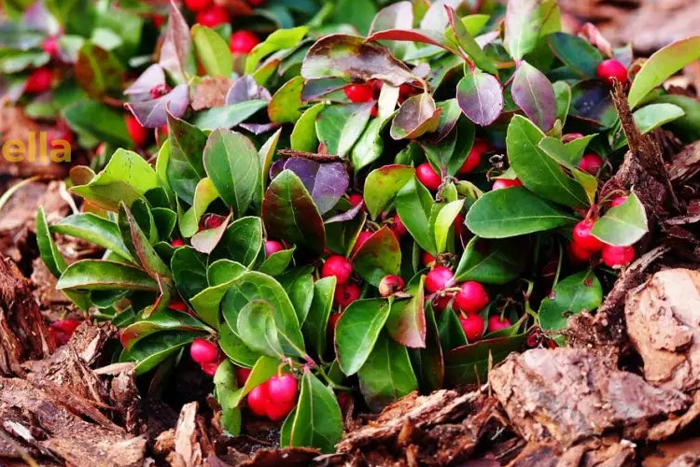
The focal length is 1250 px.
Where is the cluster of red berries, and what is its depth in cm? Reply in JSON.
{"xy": [595, 246], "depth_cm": 40.4}
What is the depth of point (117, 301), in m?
0.435
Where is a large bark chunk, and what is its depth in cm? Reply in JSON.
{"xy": [577, 397], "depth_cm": 38.0}
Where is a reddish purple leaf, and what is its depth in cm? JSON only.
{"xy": [534, 95], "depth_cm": 42.1}
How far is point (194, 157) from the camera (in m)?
0.434
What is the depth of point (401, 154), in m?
0.433
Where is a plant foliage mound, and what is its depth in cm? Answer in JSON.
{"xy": [357, 188], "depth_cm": 43.6}
